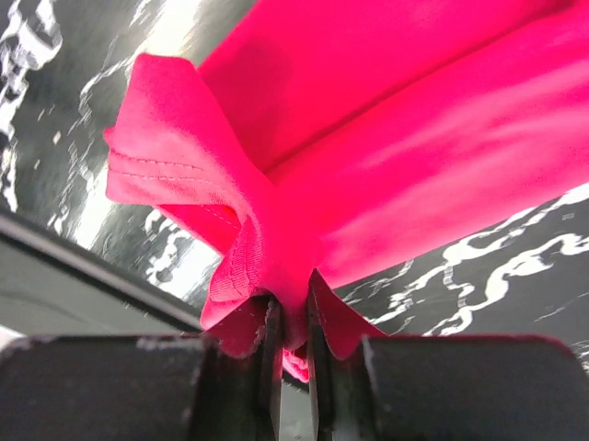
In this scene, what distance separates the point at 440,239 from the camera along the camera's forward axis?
0.23 metres

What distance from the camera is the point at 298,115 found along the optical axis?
0.19 metres

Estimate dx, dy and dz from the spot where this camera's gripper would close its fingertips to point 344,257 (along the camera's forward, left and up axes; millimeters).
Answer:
(86, -32, -2)

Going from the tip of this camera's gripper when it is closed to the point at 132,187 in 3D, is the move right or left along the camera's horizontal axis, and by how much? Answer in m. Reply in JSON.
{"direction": "left", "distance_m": 0.081}

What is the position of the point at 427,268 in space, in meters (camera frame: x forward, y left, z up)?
(0.256, -0.092, -0.032)

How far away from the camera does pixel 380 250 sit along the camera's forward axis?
9.20 inches

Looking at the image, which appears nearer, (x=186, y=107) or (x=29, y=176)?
(x=186, y=107)

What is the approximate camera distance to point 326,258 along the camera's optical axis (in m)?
0.23

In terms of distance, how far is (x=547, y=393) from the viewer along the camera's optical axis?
1.22 inches

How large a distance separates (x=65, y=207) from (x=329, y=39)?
21.6 cm

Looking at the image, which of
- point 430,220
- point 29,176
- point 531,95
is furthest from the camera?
point 29,176

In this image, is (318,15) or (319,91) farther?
(319,91)

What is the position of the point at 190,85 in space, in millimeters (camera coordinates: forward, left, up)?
(147, 44, 57)

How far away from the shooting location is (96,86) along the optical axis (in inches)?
7.97

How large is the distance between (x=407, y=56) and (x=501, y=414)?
17.7cm

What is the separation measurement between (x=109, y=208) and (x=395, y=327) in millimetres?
239

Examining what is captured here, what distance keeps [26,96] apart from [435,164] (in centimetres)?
24.0

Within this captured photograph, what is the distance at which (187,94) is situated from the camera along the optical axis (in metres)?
0.15

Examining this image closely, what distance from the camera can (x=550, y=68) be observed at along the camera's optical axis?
0.16 m

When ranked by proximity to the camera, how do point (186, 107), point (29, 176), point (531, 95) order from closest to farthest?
point (186, 107) → point (531, 95) → point (29, 176)

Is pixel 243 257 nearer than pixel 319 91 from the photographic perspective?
Yes

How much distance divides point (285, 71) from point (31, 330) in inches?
14.07

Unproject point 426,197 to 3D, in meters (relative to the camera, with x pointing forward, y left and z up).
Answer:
(0.207, -0.074, 0.016)

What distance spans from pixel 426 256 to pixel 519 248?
0.195 feet

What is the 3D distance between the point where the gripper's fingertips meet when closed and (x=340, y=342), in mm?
76

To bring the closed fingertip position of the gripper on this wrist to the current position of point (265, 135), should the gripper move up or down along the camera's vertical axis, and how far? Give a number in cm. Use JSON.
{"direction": "up", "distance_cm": 6.8}

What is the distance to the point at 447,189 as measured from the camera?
0.672 feet
